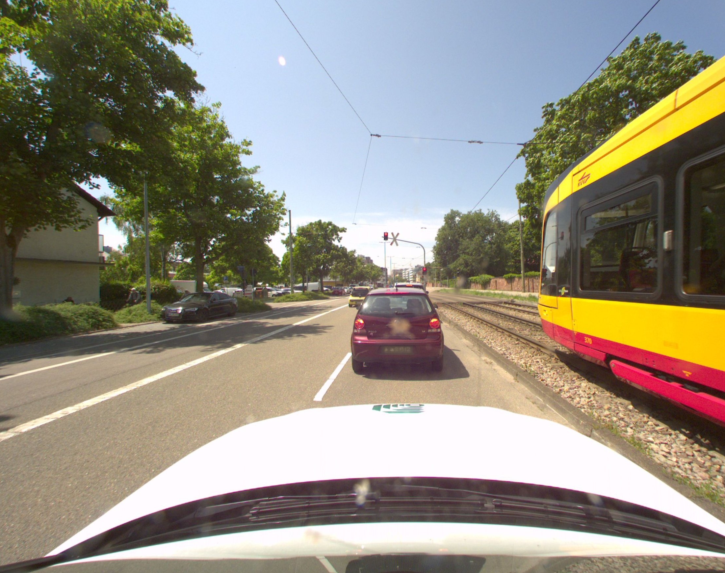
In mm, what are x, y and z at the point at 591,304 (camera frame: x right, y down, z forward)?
(3168, 251, 4102)

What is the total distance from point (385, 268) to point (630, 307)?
62151mm

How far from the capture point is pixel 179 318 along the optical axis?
15923mm

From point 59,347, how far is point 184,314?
5.24 m

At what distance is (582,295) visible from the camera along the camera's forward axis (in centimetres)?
429

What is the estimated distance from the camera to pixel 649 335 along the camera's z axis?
10.2ft

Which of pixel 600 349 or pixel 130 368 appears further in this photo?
pixel 130 368

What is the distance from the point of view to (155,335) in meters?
12.5

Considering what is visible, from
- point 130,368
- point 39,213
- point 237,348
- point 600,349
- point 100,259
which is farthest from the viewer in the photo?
point 100,259

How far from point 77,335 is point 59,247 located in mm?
10901

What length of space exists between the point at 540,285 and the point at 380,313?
10.5 feet

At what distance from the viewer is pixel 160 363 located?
22.6 ft

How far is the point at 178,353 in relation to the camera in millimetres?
7957

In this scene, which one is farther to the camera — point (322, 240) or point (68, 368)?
point (322, 240)

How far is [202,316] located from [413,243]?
19.1 metres

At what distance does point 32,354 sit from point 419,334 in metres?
10.5

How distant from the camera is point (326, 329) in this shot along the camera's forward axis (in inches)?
439

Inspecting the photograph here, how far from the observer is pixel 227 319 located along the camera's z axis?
17.7 meters

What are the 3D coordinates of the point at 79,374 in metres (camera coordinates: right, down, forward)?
(-5.15, 1.59, 6.48)

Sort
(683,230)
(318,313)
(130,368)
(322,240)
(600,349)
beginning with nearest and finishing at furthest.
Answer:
(600,349) < (683,230) < (130,368) < (318,313) < (322,240)

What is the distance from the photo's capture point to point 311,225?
51163 millimetres

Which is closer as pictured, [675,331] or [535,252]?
[675,331]

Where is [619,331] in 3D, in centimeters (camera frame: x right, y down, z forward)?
(317, 54, 362)
